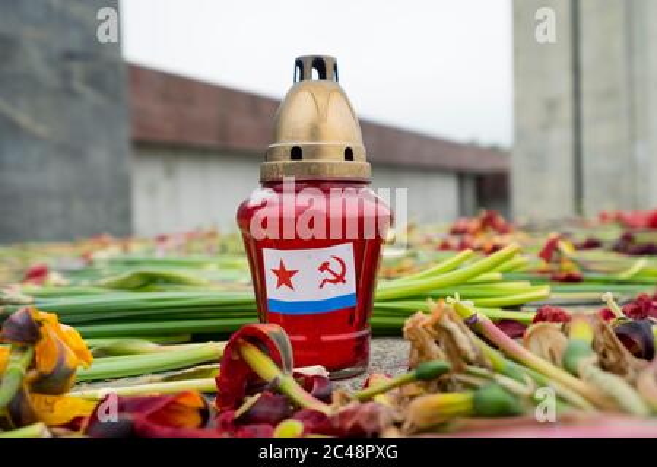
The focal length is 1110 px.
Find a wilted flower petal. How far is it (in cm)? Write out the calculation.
Position in the image: (152, 416)
Edge pixels: (89, 419), (208, 415)
Span in the image = sqrt((208 - 89)^2 + (419 - 415)^2) = 119 px
Actual span ≈ 6.0 cm
Depth = focal length * actual span / span in the image = 1110 * 6.0 / 119 = 56.0 cm
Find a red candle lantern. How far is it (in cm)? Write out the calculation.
Position in the image: (316, 225)
Edge pixels: (310, 56), (336, 377)
Span in the image = sqrt((336 - 310)^2 + (377 - 56)^2) = 322 px
Actual span ≈ 20.2 cm
Depth = focal length * actual span / span in the image = 1110 * 20.2 / 322 = 69.6 cm
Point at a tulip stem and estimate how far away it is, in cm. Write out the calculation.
Position in the image: (527, 355)
Edge pixels: (451, 302), (608, 406)
Span in the image = sqrt((608 - 451)^2 + (406 - 302)^2) = 188 px
Actual span ≈ 10.0 cm
Depth = focal length * actual span / span in the image = 1110 * 10.0 / 188 = 59.0 cm
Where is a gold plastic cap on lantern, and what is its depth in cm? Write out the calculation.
Position in the image: (316, 129)
Edge pixels: (316, 178), (317, 56)
Span in the image = sqrt((317 - 316)^2 + (178 - 56)^2) = 122 px
Actual span ≈ 7.6 cm
Depth = focal length * actual span / span in the image = 1110 * 7.6 / 122 = 69.1 cm
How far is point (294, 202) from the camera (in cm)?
68.9
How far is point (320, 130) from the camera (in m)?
0.687
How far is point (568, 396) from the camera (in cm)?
55.3
